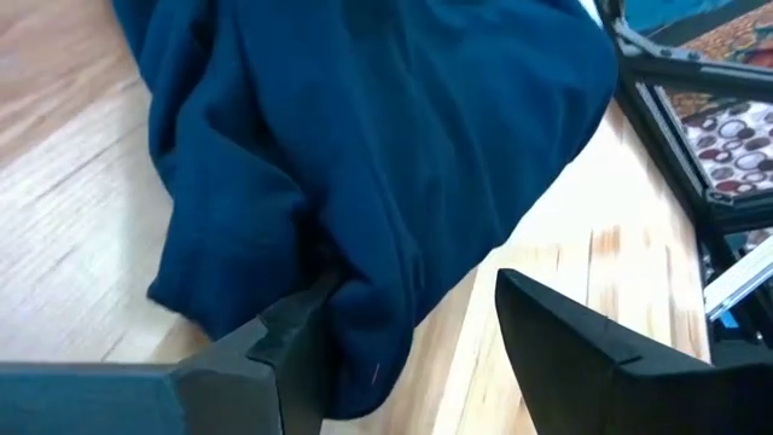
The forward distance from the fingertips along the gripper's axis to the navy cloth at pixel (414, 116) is 30 mm.
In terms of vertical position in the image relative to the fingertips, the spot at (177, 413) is further down.
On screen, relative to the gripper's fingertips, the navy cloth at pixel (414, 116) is higher.
